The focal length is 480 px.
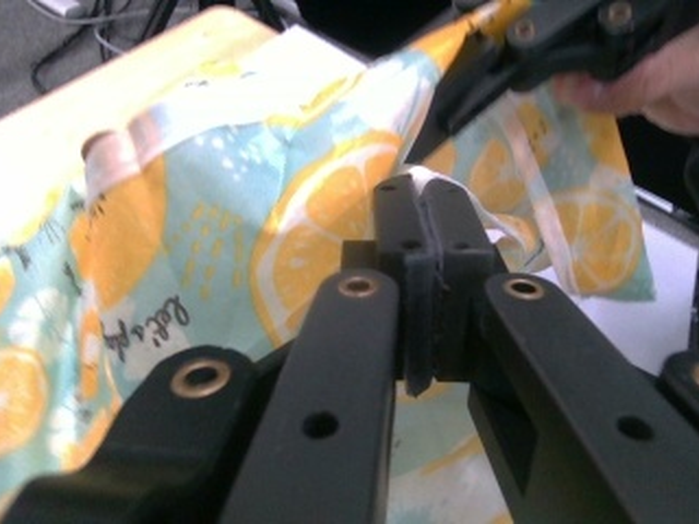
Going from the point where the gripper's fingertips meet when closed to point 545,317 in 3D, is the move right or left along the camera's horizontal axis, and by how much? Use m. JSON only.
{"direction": "right", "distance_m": 0.018}

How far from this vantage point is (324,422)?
5.6 cm

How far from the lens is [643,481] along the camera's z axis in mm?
45

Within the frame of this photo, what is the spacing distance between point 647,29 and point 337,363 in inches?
4.87

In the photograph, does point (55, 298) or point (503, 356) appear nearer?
point (503, 356)

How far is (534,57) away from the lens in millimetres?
128

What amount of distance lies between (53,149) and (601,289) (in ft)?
1.367

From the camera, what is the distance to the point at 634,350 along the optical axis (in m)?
0.385

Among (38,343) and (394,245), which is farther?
(38,343)

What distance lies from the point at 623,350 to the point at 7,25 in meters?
1.645

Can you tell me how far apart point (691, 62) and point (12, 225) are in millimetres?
413

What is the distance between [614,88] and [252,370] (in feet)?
0.471

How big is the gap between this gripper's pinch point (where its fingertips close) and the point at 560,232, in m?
0.104

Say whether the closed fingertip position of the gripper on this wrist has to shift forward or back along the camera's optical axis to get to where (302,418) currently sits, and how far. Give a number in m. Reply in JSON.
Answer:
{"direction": "back", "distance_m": 0.052}

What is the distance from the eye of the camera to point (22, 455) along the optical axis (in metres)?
0.263

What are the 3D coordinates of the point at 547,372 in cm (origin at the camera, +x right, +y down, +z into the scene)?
(2.6, 1.4, 6.0)

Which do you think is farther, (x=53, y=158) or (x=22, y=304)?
(x=53, y=158)

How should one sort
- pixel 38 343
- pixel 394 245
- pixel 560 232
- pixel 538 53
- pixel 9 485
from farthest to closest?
pixel 38 343 → pixel 9 485 → pixel 560 232 → pixel 538 53 → pixel 394 245

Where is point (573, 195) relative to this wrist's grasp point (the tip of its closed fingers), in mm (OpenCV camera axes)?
(75, -21, 72)

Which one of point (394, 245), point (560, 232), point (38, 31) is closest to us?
point (394, 245)

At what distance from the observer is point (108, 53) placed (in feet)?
4.425

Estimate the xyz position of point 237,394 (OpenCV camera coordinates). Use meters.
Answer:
(-0.014, 0.017, 0.062)

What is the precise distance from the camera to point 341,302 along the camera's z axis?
0.253 ft

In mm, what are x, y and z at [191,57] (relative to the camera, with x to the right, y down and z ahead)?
(-162, -210, 497)

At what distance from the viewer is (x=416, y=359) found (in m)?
0.092

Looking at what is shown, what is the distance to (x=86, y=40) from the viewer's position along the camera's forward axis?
1369 mm

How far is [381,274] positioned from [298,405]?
3.3 cm
